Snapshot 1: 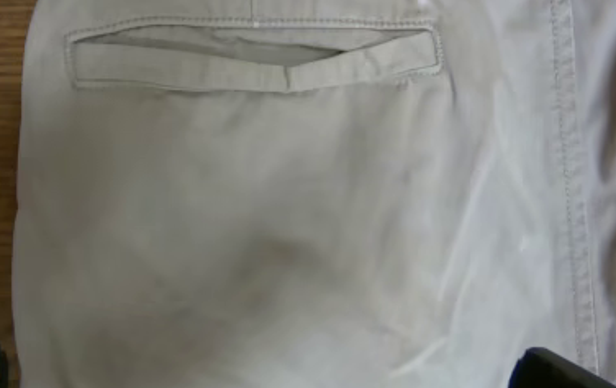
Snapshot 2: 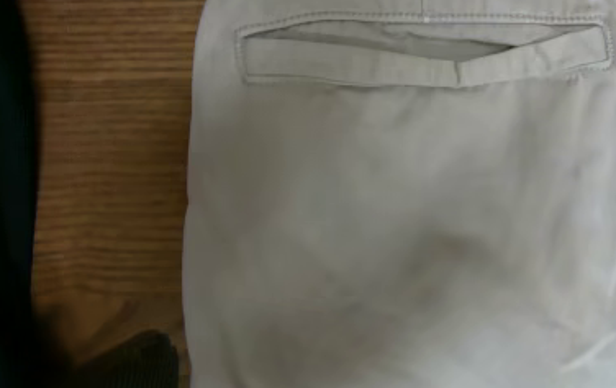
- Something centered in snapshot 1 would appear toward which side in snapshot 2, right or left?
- Right
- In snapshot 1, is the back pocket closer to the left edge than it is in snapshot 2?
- Yes
